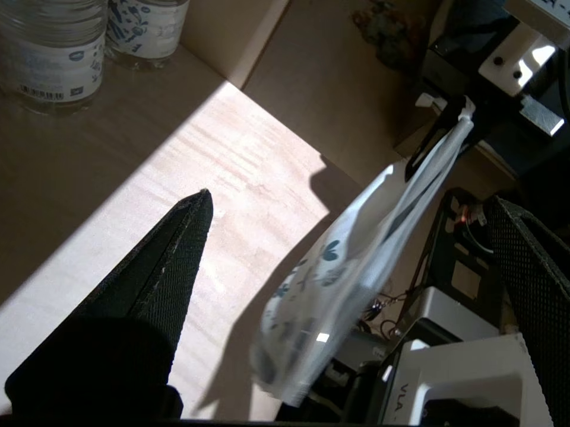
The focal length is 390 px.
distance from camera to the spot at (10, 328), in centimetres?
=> roughly 26 centimetres
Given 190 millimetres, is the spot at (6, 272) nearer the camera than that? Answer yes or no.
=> no
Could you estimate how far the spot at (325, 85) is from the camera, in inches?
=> roughly 63 inches
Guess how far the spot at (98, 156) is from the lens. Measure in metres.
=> roughly 0.32 metres
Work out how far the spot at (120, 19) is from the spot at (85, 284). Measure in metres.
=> roughly 0.20 metres
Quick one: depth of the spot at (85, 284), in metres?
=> roughly 0.28 metres
